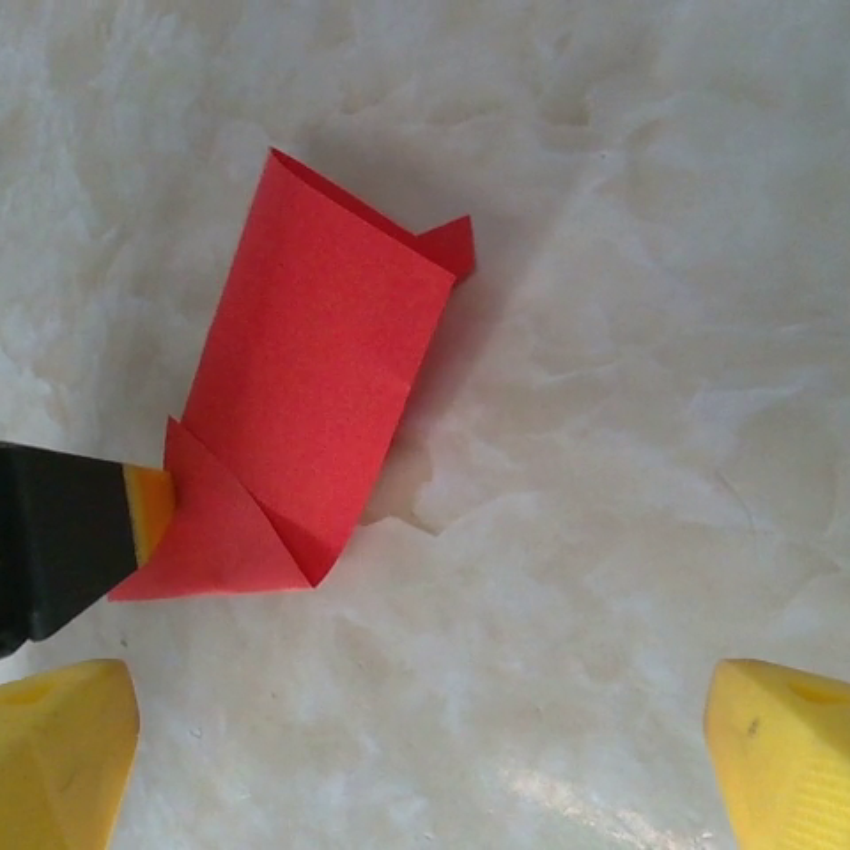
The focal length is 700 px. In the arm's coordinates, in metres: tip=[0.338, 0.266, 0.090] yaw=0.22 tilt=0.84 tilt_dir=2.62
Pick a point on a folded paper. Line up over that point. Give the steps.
Folded paper: at (321, 372)
Spot straight below the gripper: (647, 613)
Gap right in the picture ≈ -0.086 m
Gap up in the picture ≈ 0.061 m
Picture right, in the arm's axes = (cos(yaw), sin(yaw)) = (cos(0.22), sin(0.22)) = (0.976, 0.218)
Picture up, in the arm's axes = (-sin(yaw), cos(yaw)) = (-0.218, 0.976)
Move = gap right × picture right + gap up × picture up = -0.086 × (0.976, 0.218) + 0.061 × (-0.218, 0.976) = (-0.097, 0.041) m
New position = tip + move = (0.338, 0.266) + (-0.097, 0.041) = (0.241, 0.307) m
Distance to move = √((-0.097)² + 0.041²) = 0.105 m
Lined up before moving (within 0.02 m)? 0.105 ≥ 0.02, so no
